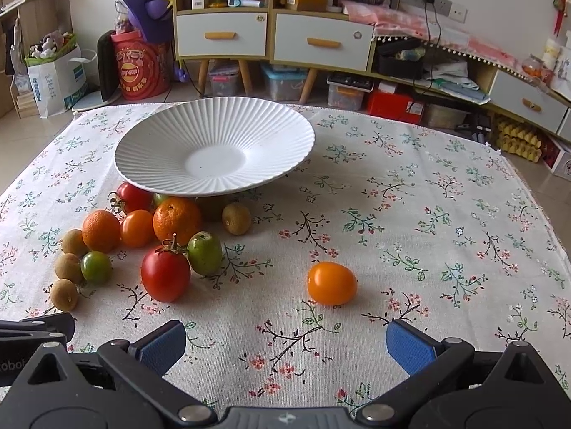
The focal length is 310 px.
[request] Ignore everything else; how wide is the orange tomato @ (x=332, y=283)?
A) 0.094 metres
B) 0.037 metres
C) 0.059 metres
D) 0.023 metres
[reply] B
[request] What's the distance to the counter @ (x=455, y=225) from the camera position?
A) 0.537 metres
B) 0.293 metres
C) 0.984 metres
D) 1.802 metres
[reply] B
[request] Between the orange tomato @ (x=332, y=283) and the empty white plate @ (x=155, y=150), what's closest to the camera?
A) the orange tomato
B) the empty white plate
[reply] A
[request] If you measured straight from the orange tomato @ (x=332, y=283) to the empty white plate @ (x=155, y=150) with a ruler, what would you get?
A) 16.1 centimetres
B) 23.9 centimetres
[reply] B
